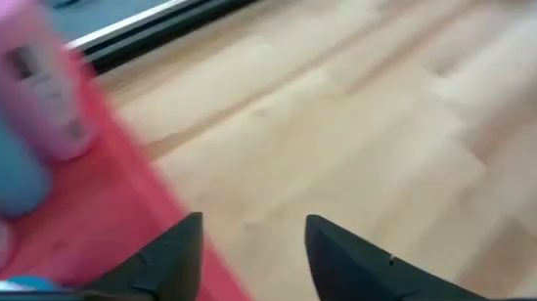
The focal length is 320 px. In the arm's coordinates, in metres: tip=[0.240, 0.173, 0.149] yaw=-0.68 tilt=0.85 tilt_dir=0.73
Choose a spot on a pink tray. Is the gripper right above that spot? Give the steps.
Pink tray: at (111, 208)
Going straight down, the gripper lands at: (210, 291)
Error right in the image ≈ -0.076 m
Error up in the image ≈ 0.057 m
Image right, in the arm's axes = (cos(yaw), sin(yaw)) = (cos(-0.68), sin(-0.68)) = (0.778, -0.629)
Image up, in the arm's axes = (-sin(yaw), cos(yaw)) = (0.629, 0.778)
Move = error right × image right + error up × image up = -0.076 × (0.778, -0.629) + 0.057 × (0.629, 0.778) = (-0.023, 0.092) m
Goal = tip + move = (0.240, 0.173) + (-0.023, 0.092) = (0.217, 0.265) m
Distance to move = √((-0.023)² + 0.092²) = 0.095 m
Lined up (within 0.02 m)? 0.095 ≥ 0.02, so no
